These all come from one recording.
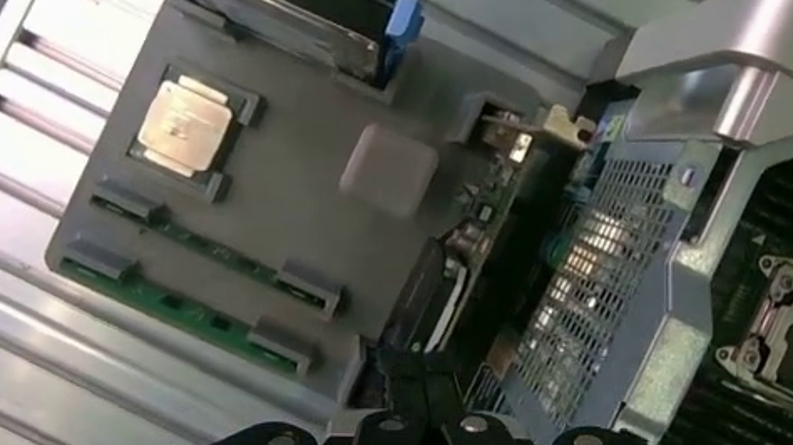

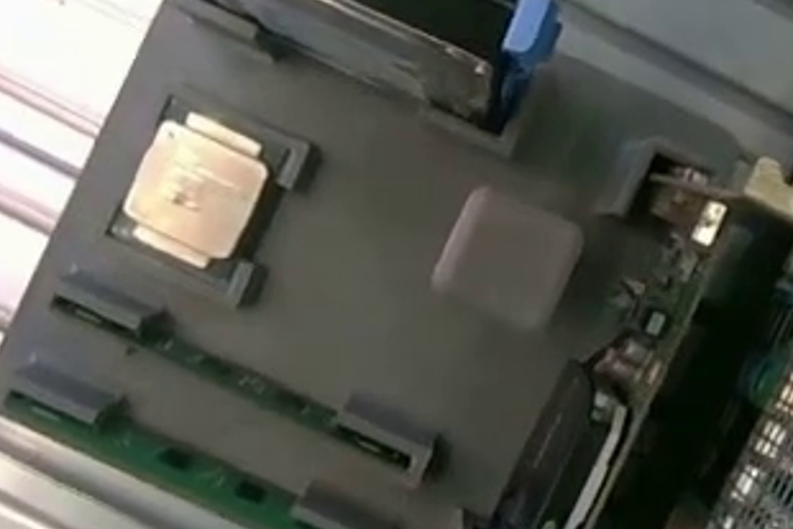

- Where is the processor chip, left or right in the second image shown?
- Left.
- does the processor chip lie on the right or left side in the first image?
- Left.
